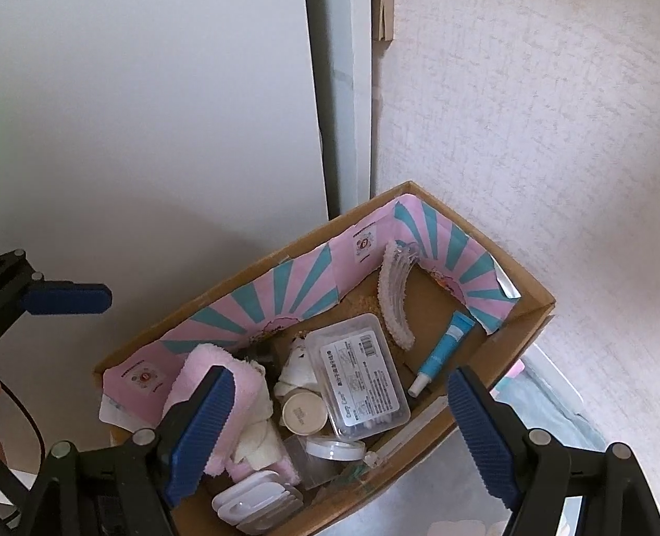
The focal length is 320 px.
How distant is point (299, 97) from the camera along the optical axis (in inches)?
9.65

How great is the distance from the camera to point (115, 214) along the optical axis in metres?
0.210

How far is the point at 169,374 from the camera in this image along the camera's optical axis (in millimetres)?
235

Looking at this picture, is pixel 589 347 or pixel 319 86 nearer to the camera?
pixel 589 347

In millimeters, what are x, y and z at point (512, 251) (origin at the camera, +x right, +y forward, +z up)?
(148, 230, 15)

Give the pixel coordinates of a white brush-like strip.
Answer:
[396, 296]

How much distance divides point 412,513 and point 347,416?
0.135m

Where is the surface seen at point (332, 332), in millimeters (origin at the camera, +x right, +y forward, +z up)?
(1, 238, -48)

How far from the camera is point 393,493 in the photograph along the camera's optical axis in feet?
0.767

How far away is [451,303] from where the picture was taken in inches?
12.35

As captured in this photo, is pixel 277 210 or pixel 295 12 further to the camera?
pixel 277 210

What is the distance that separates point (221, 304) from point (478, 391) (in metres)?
0.196

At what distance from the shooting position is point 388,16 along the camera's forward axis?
19.4 cm

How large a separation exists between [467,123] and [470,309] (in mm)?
169

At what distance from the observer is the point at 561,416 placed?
0.788 ft

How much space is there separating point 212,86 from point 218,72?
0.012m

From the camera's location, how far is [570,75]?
4.60 inches

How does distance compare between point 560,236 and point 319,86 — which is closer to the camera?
point 560,236
